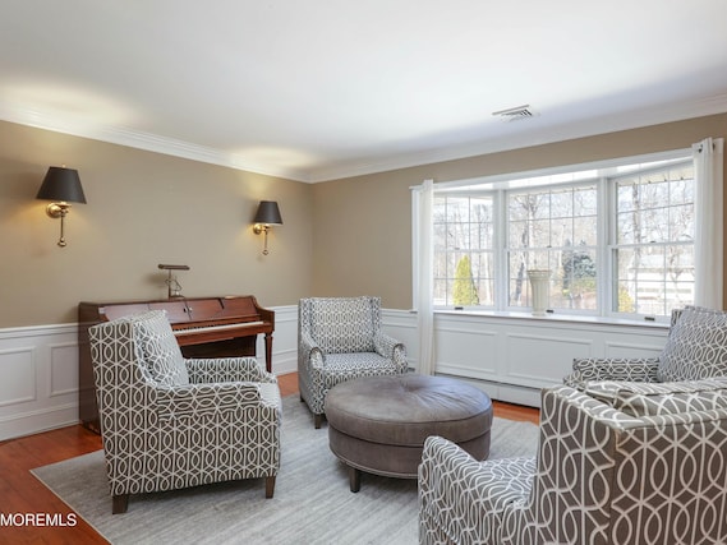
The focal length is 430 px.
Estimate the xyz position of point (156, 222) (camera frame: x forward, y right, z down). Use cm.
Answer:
(406, -195, -47)

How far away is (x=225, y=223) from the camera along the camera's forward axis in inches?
182

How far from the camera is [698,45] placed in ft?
7.93

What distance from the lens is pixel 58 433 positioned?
10.8 ft

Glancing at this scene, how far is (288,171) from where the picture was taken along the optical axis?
5.27 m

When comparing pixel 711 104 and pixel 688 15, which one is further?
pixel 711 104

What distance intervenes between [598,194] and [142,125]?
4.17 meters

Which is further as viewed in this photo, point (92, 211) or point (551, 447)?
point (92, 211)

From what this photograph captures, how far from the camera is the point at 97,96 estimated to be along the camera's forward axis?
9.98 feet

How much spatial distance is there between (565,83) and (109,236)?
12.4 feet

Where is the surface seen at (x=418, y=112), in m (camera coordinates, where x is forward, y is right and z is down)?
(3.45, 0.43, -1.27)

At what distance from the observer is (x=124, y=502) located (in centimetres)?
219

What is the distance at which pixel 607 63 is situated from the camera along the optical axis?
8.60 ft

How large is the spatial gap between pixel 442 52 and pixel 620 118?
1.89m

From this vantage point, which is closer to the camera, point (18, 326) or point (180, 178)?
point (18, 326)

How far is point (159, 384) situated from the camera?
2236 millimetres

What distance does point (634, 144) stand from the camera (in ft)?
11.4

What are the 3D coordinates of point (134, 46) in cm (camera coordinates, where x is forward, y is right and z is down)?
(237, -126, -124)

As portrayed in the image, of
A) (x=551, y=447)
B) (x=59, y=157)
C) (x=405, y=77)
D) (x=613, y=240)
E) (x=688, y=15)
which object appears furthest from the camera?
(x=613, y=240)

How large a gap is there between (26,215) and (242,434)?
8.30 ft

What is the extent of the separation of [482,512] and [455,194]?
12.8 ft

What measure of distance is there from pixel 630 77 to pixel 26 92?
13.3 ft

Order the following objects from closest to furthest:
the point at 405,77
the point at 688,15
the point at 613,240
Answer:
the point at 688,15 → the point at 405,77 → the point at 613,240
